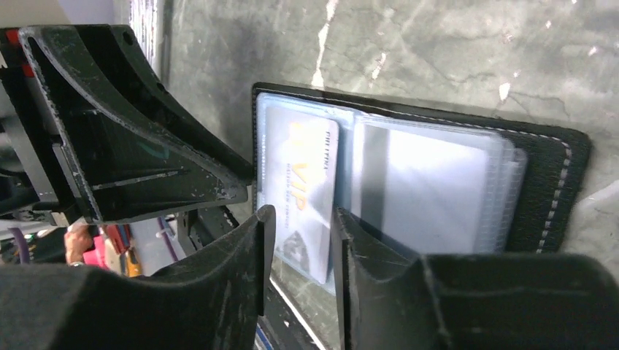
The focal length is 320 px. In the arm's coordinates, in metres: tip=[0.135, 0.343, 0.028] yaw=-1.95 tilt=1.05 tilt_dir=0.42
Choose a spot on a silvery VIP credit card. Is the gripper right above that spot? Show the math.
Silvery VIP credit card: at (297, 140)
Spot straight below the gripper: (318, 209)
Error right in the image ~ -0.015 m
Error up in the image ~ 0.032 m
Image right, in the arm's axes = (cos(yaw), sin(yaw)) = (cos(-1.95), sin(-1.95)) = (-0.370, -0.929)
Image up, in the arm's axes = (-sin(yaw), cos(yaw)) = (0.929, -0.370)
Move = error right * image right + error up * image up = -0.015 * (-0.370, -0.929) + 0.032 * (0.929, -0.370) = (0.035, 0.002) m
Target = tip + move = (0.135, 0.343) + (0.035, 0.002) = (0.170, 0.345) m
Length of the move = sqrt(0.035**2 + 0.002**2) = 0.035 m
Lined up (within 0.02 m)? 0.035 >= 0.02, so no
